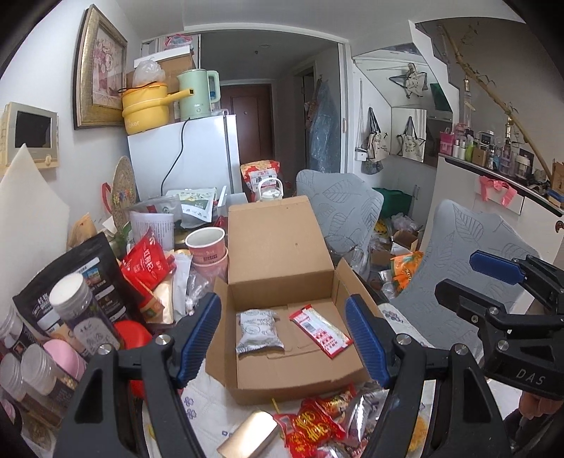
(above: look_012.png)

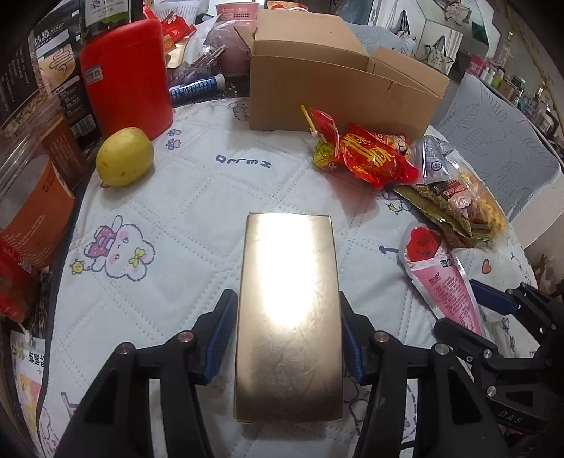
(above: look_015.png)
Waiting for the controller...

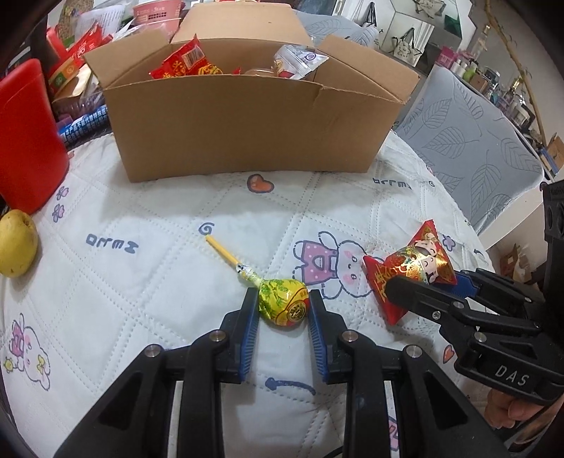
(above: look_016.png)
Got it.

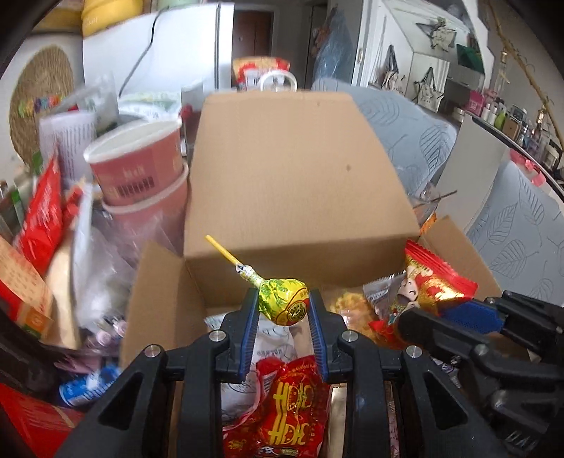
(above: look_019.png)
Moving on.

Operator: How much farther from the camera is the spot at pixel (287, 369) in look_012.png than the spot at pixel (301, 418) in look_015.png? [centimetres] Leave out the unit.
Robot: 27.6
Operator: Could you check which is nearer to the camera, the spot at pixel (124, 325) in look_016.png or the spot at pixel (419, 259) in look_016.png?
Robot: spot at pixel (124, 325) in look_016.png
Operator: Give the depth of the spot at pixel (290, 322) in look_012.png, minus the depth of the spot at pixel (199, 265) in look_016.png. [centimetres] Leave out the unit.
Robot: 31.1
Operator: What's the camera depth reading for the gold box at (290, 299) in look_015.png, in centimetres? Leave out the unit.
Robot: 8.8
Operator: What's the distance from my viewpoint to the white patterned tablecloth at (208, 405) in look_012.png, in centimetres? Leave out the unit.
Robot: 27.1
